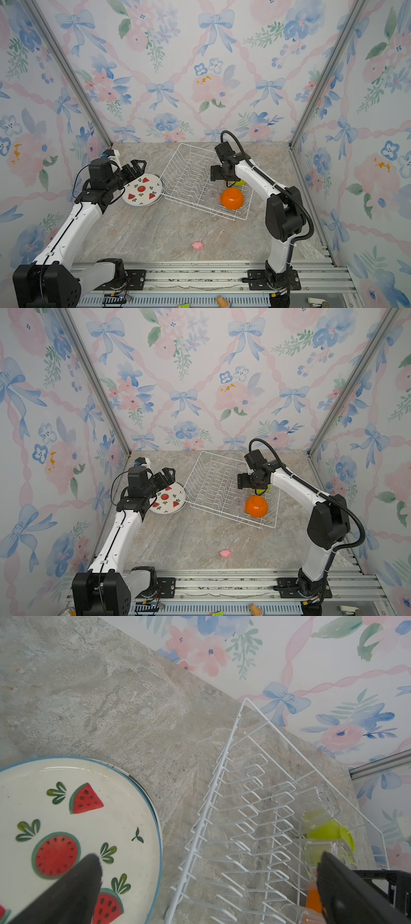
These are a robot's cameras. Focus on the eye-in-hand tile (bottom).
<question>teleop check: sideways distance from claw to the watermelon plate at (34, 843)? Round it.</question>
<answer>17 cm left</answer>
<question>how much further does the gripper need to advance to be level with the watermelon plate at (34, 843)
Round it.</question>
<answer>9 cm</answer>
